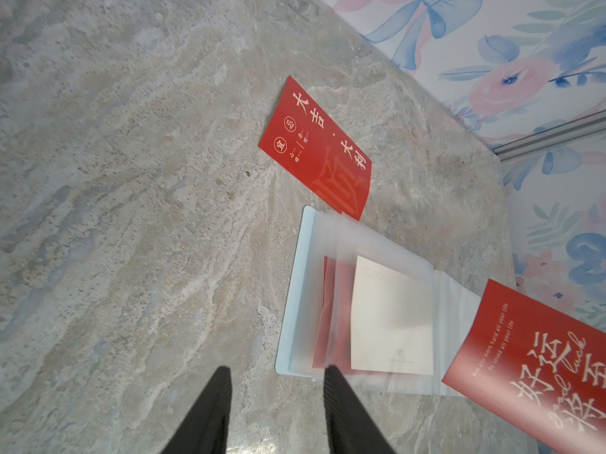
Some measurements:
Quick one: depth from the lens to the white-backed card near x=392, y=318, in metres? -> Depth: 0.266 m.
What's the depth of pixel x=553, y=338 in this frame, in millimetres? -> Depth: 218 mm.
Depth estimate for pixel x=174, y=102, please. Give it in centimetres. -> Around 18.5 cm.
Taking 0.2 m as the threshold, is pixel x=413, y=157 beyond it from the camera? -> yep
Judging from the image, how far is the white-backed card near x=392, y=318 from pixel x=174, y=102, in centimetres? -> I get 26.9 cm.
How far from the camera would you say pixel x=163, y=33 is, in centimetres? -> I'd say 18.8 cm.
